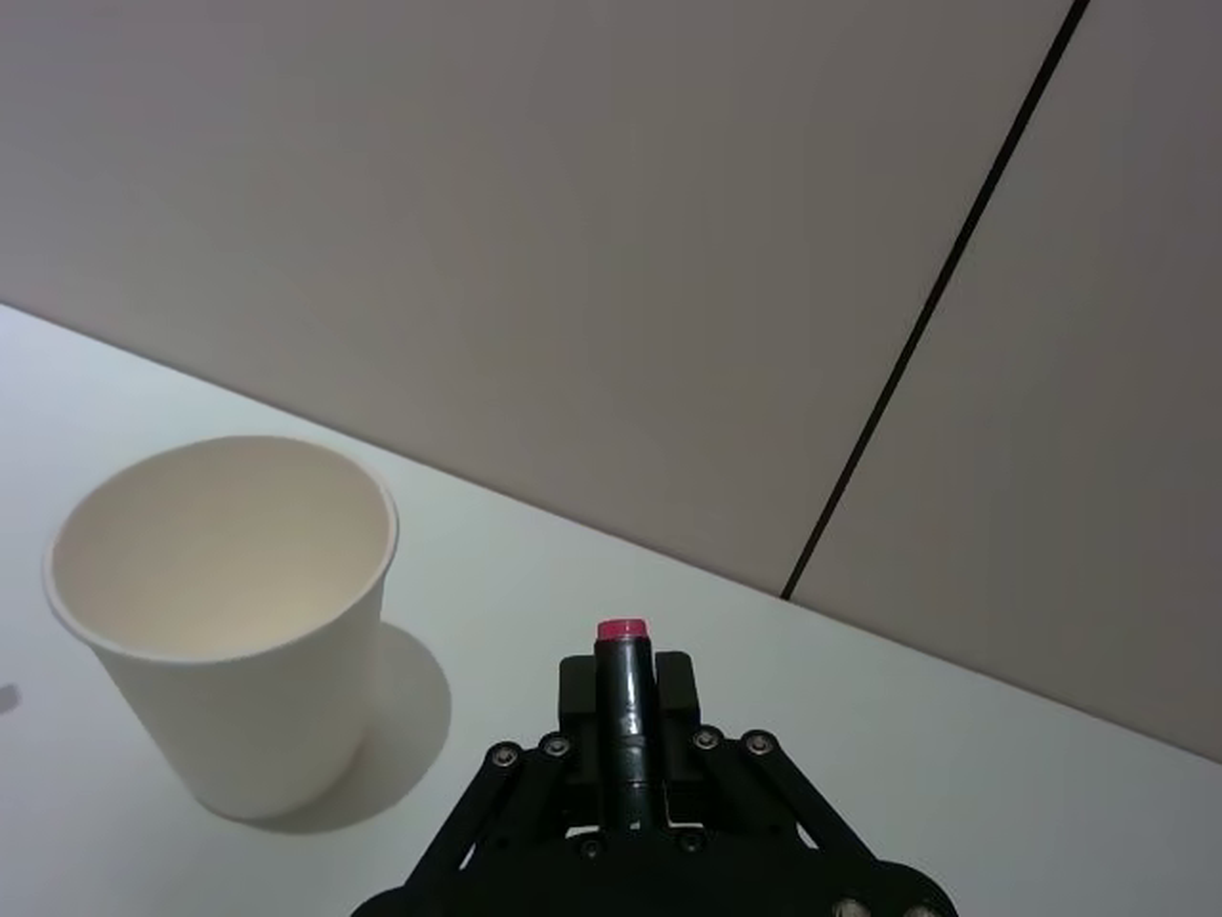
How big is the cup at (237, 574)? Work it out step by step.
True size ~ 11.6 cm
Edge pixels: (149, 459), (362, 736)
Size in pixels = sqrt((362 - 149)**2 + (736 - 459)**2) = 349 px
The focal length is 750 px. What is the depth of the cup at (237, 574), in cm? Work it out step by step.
Depth = focal length * true size / size in pixels = 750 * 11.6 / 349 = 24.9 cm
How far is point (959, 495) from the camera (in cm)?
31.3
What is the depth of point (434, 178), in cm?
31.3
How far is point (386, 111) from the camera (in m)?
0.30
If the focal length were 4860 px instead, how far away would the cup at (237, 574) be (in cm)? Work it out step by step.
Depth = focal length * true size / size in pixels = 4860 * 11.6 / 349 = 161.5 cm
